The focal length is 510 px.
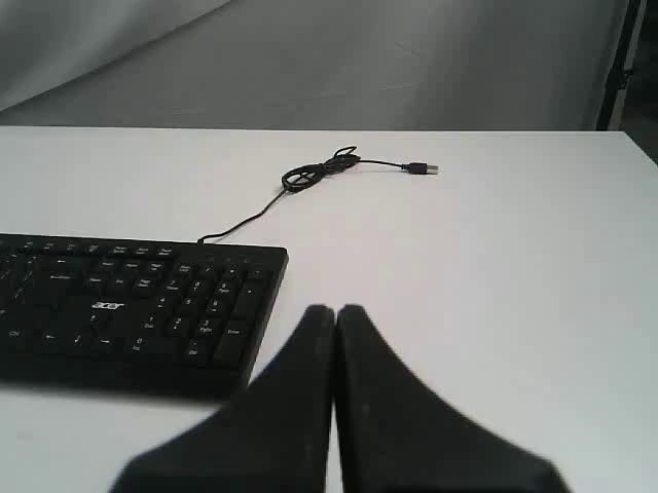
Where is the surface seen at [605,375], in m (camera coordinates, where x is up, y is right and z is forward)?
(-0.094, 0.174, 0.322)

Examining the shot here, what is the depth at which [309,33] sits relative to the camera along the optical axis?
0.959 m

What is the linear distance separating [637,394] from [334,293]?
0.678 ft

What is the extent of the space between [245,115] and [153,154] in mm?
449

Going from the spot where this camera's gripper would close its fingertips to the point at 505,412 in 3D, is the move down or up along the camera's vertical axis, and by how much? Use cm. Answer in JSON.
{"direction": "down", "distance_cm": 7.6}

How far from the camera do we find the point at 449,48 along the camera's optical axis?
3.248 feet

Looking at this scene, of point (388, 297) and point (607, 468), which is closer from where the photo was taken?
point (607, 468)

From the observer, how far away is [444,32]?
972 mm

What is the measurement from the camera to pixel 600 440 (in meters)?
0.284

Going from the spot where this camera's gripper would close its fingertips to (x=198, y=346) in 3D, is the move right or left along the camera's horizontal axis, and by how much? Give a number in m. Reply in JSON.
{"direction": "left", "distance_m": 0.083}

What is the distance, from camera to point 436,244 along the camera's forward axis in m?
0.445

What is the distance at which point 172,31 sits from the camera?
0.944 meters

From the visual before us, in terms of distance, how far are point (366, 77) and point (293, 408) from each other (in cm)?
99.0

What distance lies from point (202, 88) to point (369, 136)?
19.39 inches

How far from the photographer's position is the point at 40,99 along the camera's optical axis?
982 millimetres

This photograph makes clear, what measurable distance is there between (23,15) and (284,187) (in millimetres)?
681

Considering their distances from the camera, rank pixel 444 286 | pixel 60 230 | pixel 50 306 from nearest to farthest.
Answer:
1. pixel 50 306
2. pixel 444 286
3. pixel 60 230

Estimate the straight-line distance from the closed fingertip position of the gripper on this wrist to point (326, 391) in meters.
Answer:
0.041

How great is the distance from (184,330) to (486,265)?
0.243m

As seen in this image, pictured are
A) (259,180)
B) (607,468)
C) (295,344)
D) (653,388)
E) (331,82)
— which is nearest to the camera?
(295,344)

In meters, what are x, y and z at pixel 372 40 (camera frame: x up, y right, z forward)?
(0.354, 0.085, 0.968)

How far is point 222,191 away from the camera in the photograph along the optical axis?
1.751ft

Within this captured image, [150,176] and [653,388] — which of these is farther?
[150,176]

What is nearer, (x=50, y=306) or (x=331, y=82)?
(x=50, y=306)

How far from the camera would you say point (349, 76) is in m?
1.001

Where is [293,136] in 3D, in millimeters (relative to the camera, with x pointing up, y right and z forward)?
(117, -44, 652)

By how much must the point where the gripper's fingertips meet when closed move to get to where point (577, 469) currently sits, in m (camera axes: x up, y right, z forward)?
(-0.095, 0.130, 0.150)
